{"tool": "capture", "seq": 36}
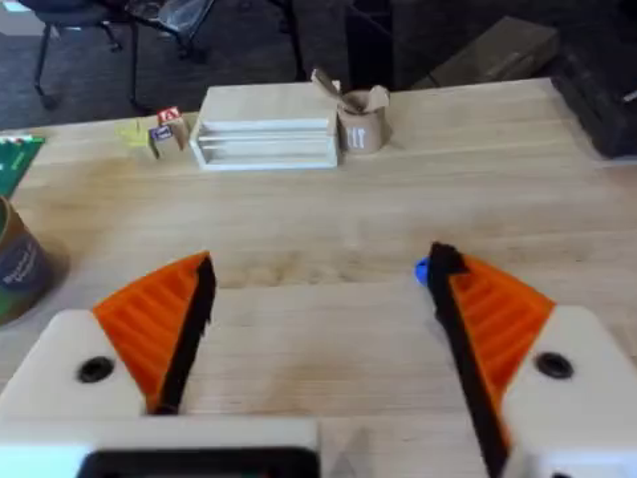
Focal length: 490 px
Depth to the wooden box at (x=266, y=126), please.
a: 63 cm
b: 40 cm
a
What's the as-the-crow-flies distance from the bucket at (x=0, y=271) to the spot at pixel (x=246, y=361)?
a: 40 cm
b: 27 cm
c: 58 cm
b
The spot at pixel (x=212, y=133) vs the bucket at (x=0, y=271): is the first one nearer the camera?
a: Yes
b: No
b
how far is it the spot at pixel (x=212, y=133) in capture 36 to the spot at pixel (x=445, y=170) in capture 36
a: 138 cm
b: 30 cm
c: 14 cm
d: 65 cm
b
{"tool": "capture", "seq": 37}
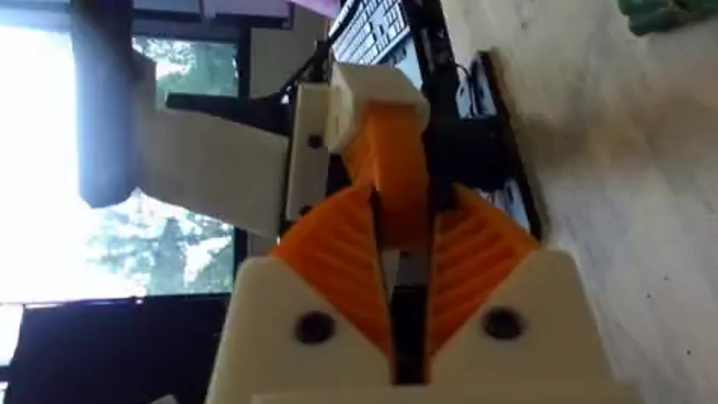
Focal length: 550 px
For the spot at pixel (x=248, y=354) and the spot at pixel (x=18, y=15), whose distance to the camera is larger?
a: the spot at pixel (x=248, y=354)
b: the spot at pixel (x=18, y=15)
b
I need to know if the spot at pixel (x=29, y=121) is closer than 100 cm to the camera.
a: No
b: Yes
a
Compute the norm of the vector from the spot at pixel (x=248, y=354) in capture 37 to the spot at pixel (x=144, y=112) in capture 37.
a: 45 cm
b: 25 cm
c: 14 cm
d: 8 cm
b
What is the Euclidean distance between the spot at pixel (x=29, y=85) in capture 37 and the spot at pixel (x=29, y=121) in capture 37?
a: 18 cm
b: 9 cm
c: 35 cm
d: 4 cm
a
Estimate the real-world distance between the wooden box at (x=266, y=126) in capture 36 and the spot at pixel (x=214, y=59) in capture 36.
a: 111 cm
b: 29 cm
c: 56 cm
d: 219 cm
d
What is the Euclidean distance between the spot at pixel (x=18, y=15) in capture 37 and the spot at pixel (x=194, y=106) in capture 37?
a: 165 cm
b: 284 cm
b
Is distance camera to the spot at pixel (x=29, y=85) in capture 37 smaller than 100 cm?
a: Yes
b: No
b
